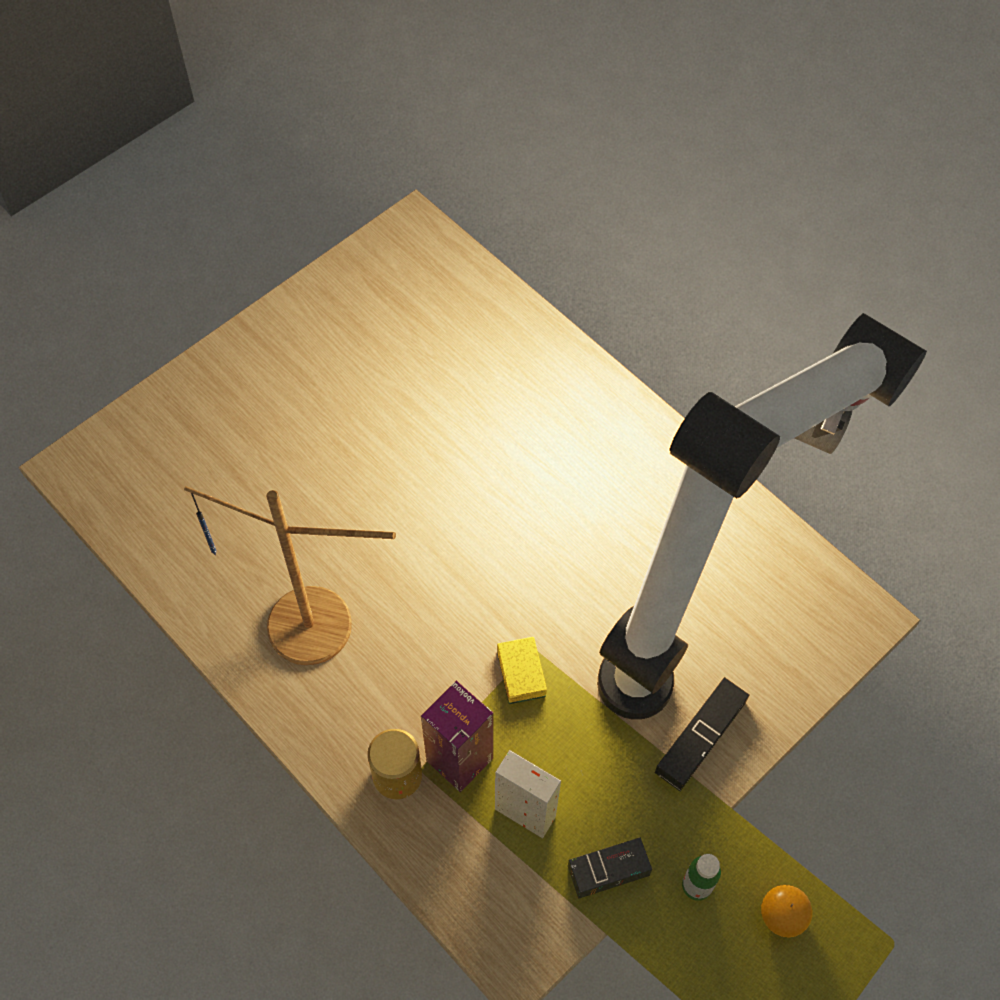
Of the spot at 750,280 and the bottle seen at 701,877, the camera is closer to the bottle seen at 701,877.
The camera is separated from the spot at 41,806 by 269cm.
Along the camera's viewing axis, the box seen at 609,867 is 197cm out.
